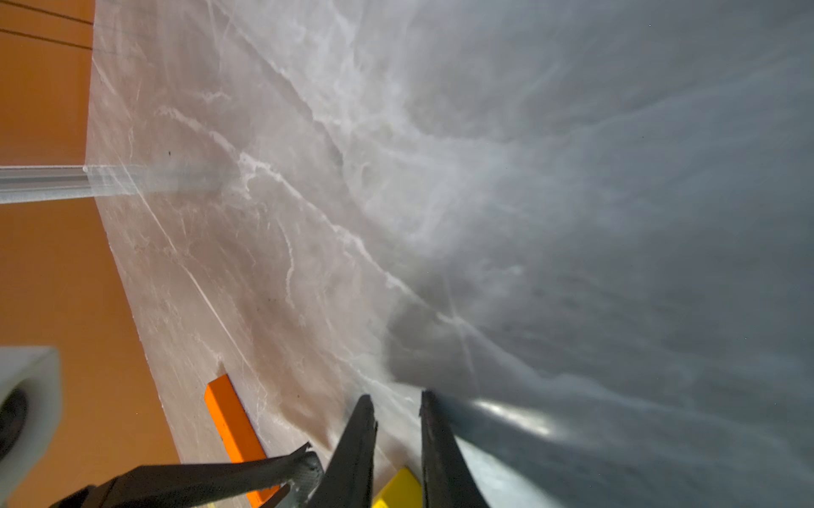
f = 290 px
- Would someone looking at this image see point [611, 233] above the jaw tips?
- Yes
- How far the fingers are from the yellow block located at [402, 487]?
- 3.7 cm
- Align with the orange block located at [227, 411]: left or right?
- Left
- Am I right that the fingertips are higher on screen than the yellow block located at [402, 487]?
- Yes
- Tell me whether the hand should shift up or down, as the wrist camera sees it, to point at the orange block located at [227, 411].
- Down
